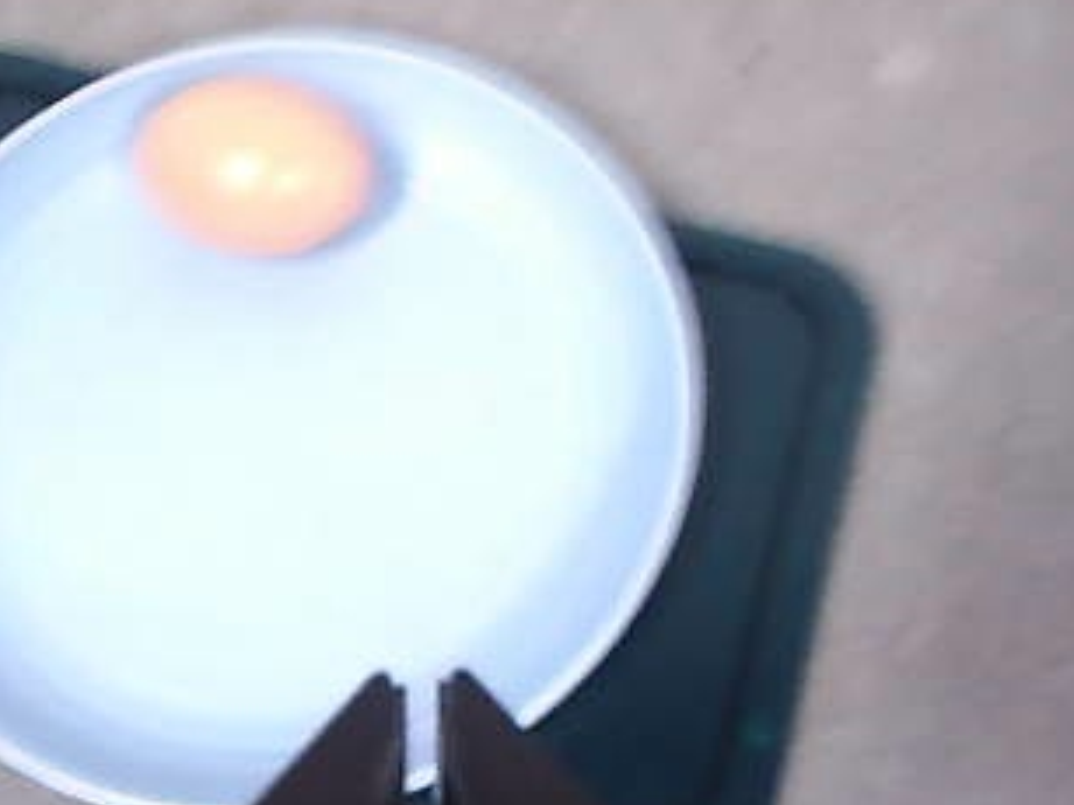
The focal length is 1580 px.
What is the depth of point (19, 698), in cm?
35.1
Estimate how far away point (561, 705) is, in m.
0.363
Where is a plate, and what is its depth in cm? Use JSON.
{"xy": [169, 484], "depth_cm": 38.5}
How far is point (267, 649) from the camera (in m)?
0.368
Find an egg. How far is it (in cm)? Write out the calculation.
Position in the image: (257, 166)
Edges: (138, 166), (376, 166)
Apparent span = 376 - 138 = 238 px
True span: about 5.9 cm
Distance = focal length * true span / apparent span = 1580 * 5.9 / 238 = 39.2 cm
